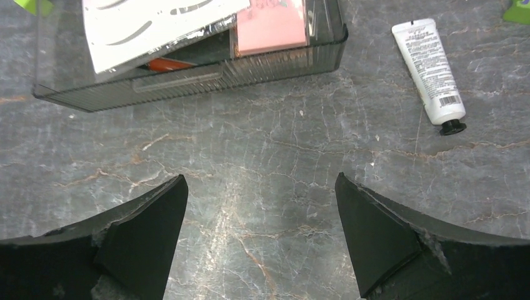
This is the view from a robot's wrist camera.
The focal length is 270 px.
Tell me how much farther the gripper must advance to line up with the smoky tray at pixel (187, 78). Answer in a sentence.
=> I'd say 3.1in.
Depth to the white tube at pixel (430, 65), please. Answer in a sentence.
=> Its depth is about 9.1in.
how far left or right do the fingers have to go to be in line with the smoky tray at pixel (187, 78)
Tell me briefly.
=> Around 2.1in left.
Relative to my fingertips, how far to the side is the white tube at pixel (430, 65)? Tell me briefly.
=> 5.7in right.
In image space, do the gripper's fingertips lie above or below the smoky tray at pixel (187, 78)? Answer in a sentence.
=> The gripper's fingertips appear below the smoky tray at pixel (187, 78) in the picture.
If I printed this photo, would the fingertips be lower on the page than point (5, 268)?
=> No.
